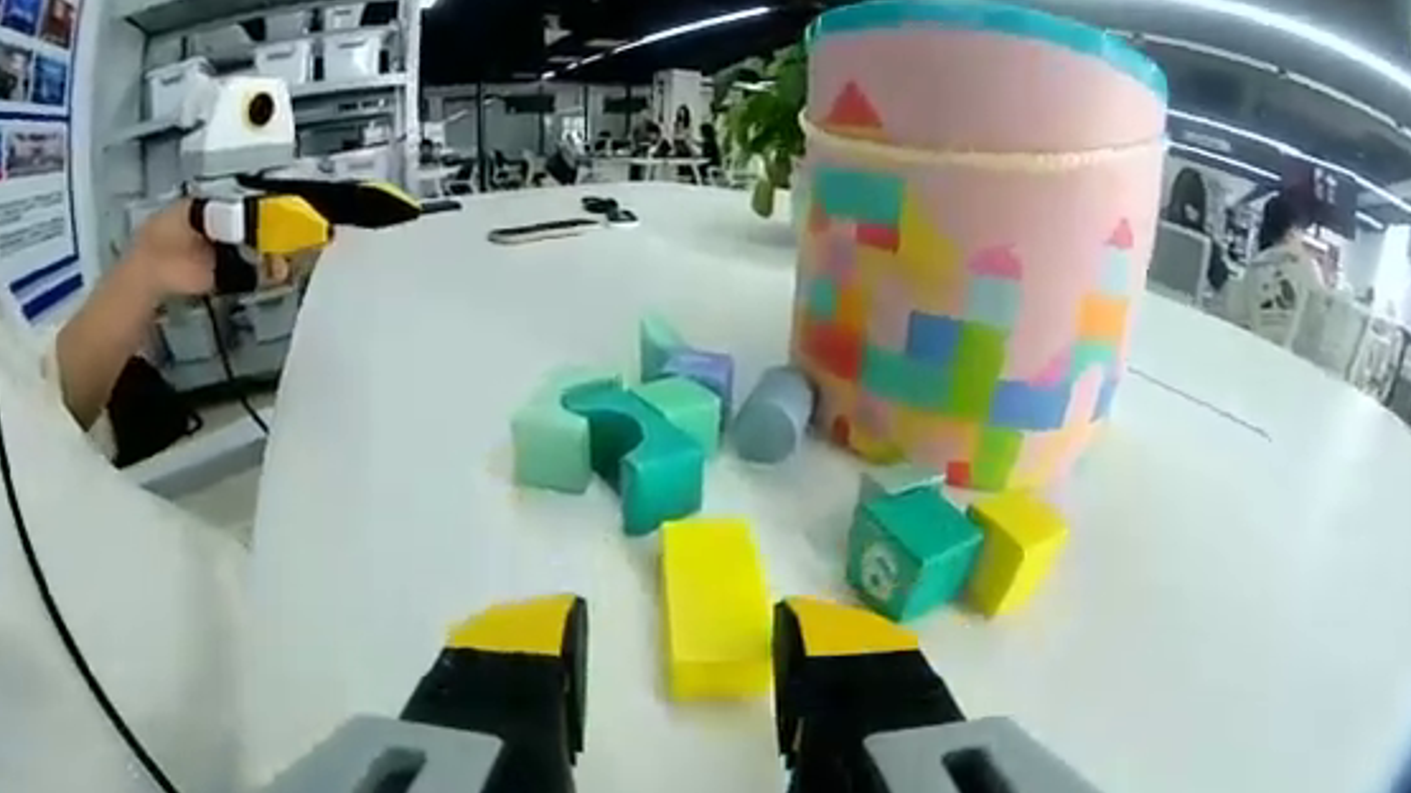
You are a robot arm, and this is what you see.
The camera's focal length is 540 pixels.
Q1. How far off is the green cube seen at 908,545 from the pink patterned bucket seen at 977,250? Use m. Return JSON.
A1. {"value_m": 0.110}

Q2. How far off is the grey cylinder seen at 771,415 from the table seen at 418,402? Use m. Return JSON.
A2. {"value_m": 0.188}

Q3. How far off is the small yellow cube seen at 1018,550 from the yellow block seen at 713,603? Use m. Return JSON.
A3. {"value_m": 0.094}

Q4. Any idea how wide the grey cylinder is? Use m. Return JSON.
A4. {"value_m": 0.030}

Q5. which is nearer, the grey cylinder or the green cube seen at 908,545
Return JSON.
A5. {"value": "green cube"}

